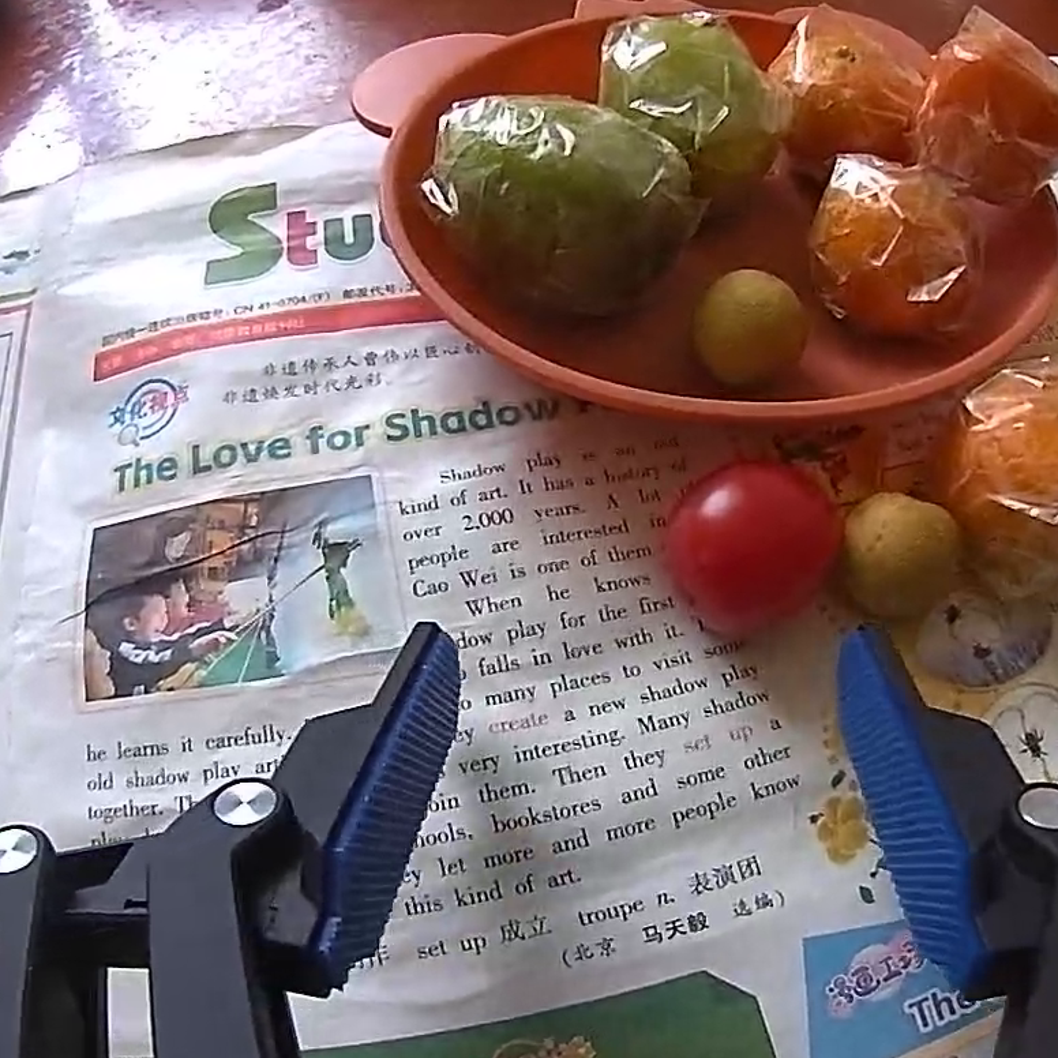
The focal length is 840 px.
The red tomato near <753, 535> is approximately three centimetres in width.
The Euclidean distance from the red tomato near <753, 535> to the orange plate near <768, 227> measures nine centimetres.
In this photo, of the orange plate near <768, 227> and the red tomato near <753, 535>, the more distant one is the orange plate.
